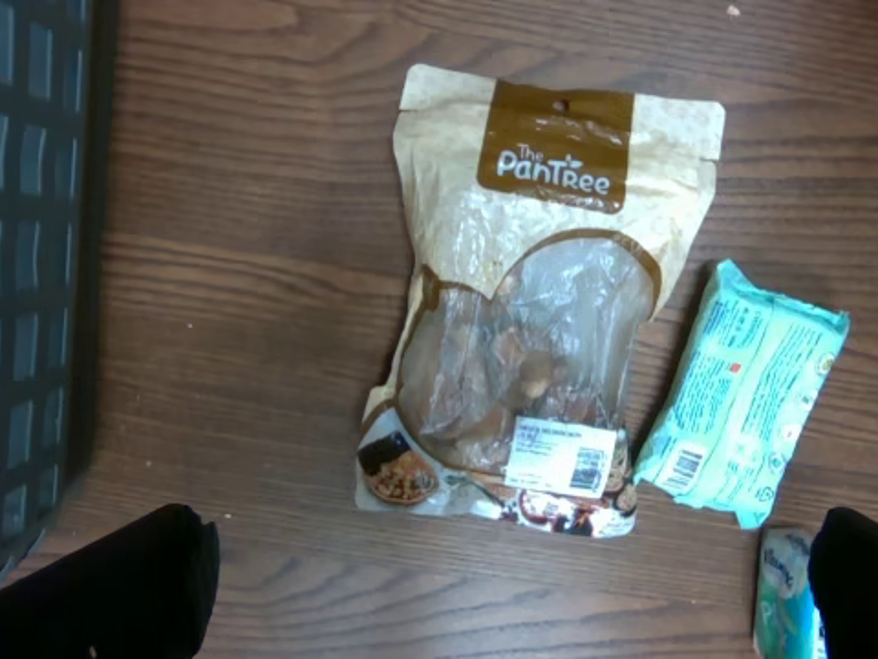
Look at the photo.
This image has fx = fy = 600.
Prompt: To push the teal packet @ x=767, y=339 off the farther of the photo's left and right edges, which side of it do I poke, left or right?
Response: right

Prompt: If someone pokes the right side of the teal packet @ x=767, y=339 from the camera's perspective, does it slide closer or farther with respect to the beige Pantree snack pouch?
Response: closer

